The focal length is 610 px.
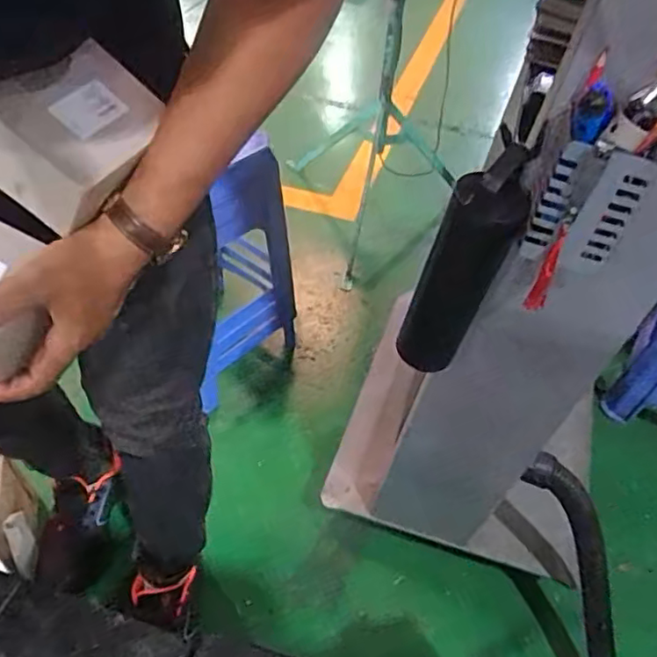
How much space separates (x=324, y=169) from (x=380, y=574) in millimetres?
1591

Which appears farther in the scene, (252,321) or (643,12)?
(252,321)

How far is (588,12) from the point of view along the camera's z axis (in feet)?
1.717

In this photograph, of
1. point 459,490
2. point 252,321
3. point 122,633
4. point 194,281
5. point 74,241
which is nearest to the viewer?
point 122,633

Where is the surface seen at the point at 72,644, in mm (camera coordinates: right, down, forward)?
(-94, 116, 215)

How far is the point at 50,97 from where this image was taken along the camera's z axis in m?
0.431

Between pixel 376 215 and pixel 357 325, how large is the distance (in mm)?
596

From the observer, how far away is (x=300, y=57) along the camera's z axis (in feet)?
1.509

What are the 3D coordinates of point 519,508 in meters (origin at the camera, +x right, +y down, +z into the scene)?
(0.349, 0.328, 1.077)

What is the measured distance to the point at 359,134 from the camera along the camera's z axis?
235.2cm

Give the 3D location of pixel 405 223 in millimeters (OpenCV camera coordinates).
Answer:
(268, -361, 2138)

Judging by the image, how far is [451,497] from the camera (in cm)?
92.4

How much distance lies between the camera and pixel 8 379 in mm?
468

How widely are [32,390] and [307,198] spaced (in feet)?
6.263

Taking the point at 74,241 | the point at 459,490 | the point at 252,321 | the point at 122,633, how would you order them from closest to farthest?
the point at 122,633 < the point at 74,241 < the point at 459,490 < the point at 252,321

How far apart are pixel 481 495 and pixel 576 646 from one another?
0.401 m

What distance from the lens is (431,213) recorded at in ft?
6.956

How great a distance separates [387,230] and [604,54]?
1642 millimetres

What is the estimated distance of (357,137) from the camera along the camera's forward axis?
232.9 cm

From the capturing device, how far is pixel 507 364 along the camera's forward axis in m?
0.719

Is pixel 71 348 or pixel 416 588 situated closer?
pixel 71 348

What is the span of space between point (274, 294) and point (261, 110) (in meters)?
0.942

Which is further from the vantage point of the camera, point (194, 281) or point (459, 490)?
point (459, 490)
